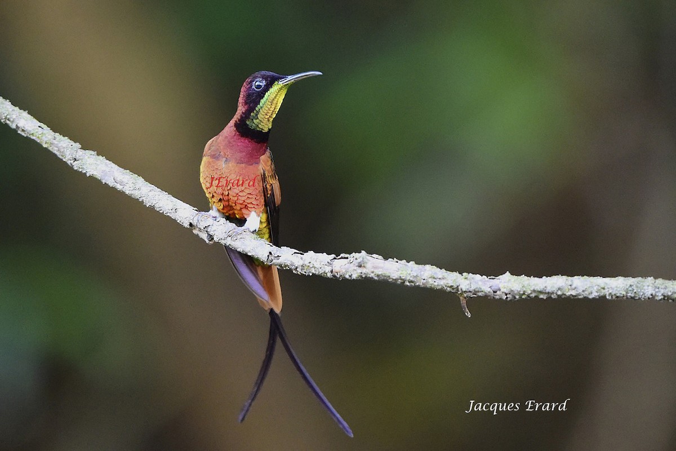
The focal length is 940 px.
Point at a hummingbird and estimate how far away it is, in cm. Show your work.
Pixel: (254, 206)
Edge pixels: (246, 79), (346, 433)
Span in pixels = √((346 - 246)² + (433 - 79)²) = 368 px
True span ≈ 13.0 cm
Distance = focal length · true span / span in pixels = 940 · 13.0 / 368 = 33.2 cm
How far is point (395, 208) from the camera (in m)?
0.447
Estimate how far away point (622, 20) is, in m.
0.467
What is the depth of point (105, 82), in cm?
42.1
